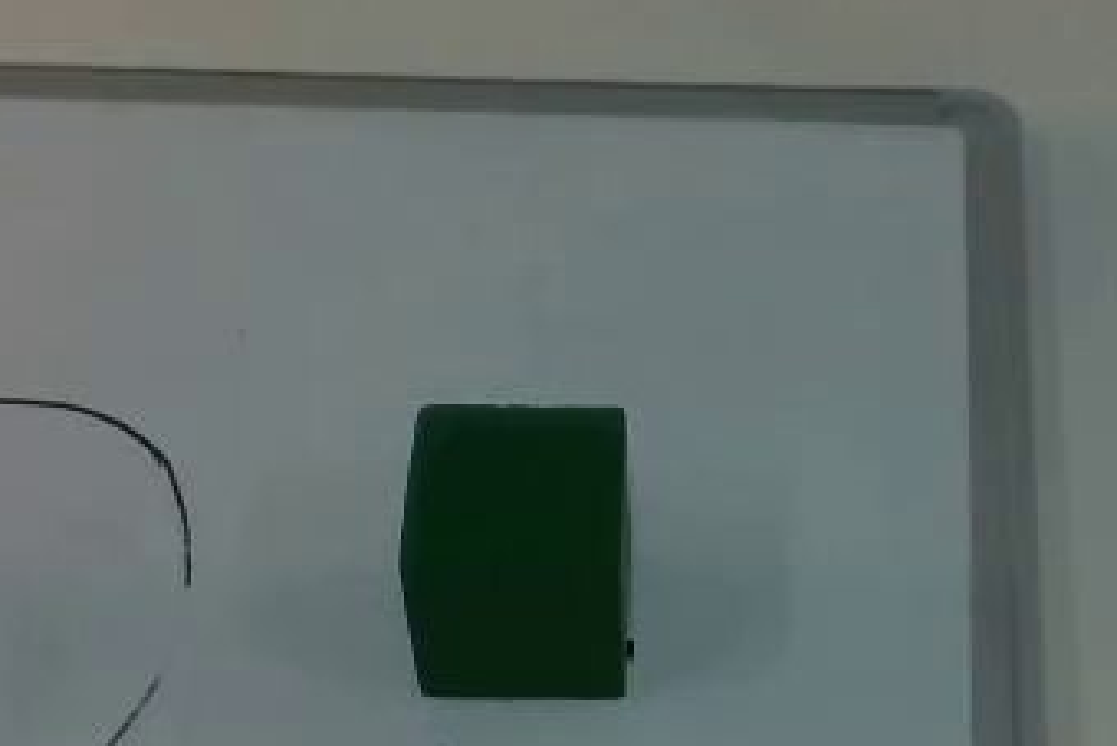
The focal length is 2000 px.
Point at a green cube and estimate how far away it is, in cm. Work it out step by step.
Position in the image: (514, 530)
Opposite edges: (510, 698), (517, 409)
Span in the image = √((517 - 510)² + (698 - 409)²) = 289 px
Actual span ≈ 6.7 cm
Distance = focal length · actual span / span in the image = 2000 · 6.7 / 289 = 46.4 cm
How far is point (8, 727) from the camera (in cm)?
47.1
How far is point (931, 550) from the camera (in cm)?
49.9
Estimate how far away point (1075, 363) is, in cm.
54.6
